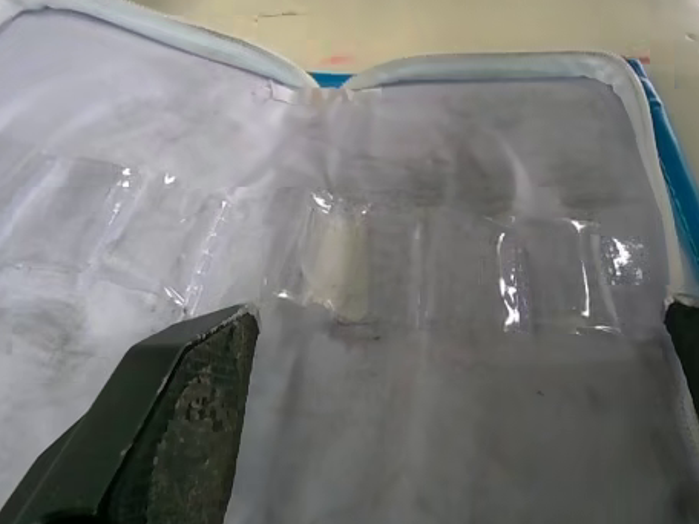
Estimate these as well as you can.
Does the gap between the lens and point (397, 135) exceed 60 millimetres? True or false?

True.

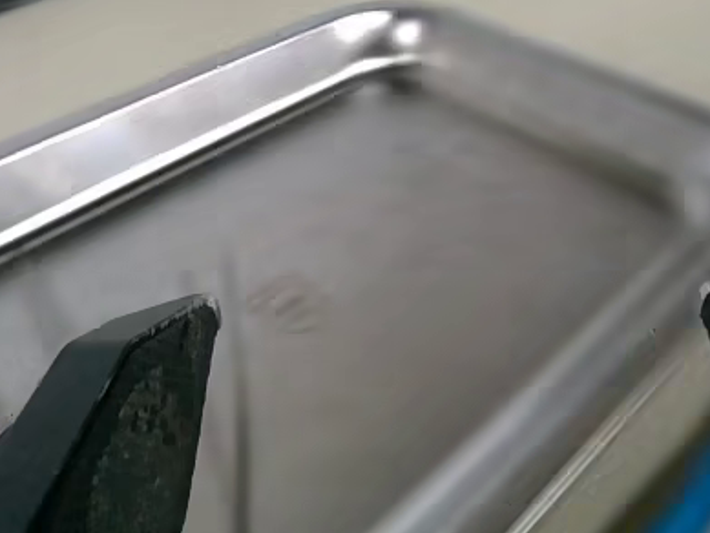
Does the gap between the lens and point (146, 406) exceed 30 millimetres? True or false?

True.

